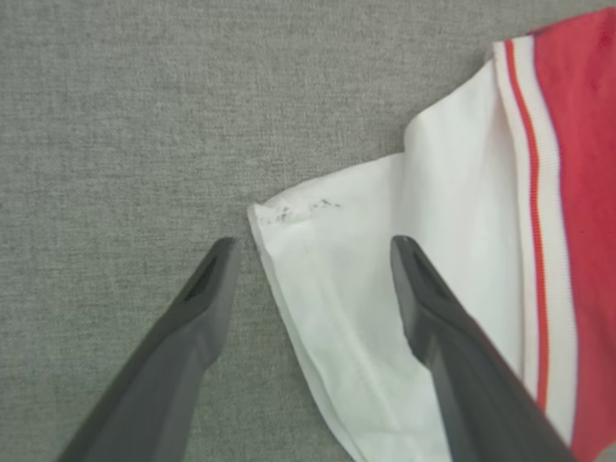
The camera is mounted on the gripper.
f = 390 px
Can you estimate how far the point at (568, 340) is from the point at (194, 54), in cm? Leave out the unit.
17.1
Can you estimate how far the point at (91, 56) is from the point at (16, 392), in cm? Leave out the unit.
11.3
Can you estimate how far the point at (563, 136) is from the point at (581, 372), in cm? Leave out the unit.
9.0
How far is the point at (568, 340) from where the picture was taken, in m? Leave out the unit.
0.144
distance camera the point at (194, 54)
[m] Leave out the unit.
0.128
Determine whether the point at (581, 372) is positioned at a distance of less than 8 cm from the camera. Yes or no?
No.
